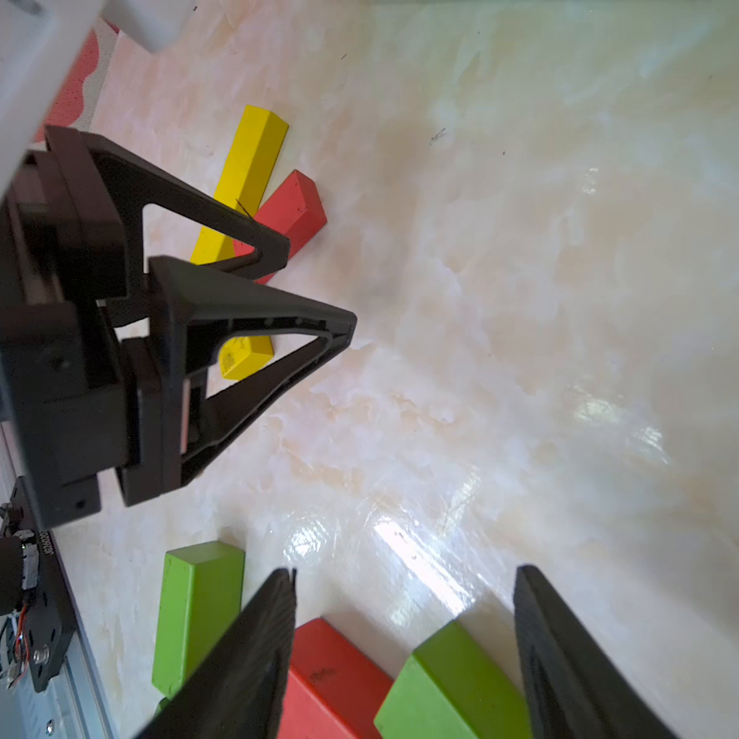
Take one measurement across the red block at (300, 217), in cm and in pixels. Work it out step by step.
True size: about 3.4 cm
Edge pixels: (274, 192), (316, 233)
Apparent size = sqrt((316 - 274)^2 + (233 - 192)^2) = 59 px
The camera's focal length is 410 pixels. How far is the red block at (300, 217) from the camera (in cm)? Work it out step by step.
Distance from the camera = focal length * true size / apparent size = 410 * 3.4 / 59 = 23.6 cm
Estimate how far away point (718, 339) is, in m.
0.12
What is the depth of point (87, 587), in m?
0.33
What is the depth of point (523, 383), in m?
0.15
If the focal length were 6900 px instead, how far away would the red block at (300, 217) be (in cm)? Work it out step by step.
Distance from the camera = focal length * true size / apparent size = 6900 * 3.4 / 59 = 397.6 cm
